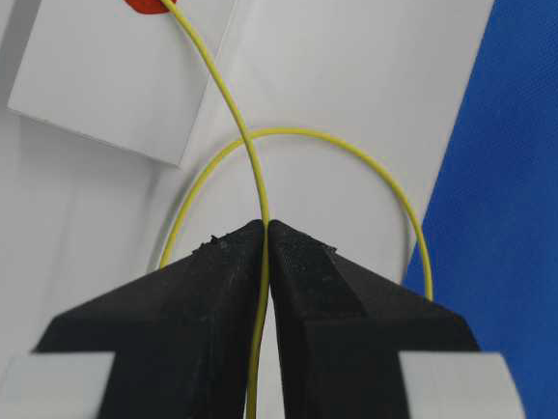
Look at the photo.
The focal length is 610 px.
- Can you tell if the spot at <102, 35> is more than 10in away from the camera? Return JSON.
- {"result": false}
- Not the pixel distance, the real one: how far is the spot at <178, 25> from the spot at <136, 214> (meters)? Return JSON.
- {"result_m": 0.062}
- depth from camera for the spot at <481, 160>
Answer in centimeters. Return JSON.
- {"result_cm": 23.2}
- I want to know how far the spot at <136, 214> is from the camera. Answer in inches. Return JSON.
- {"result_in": 8.0}
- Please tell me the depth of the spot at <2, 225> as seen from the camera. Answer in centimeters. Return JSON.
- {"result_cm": 19.4}
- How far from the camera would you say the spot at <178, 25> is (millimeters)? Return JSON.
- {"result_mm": 185}
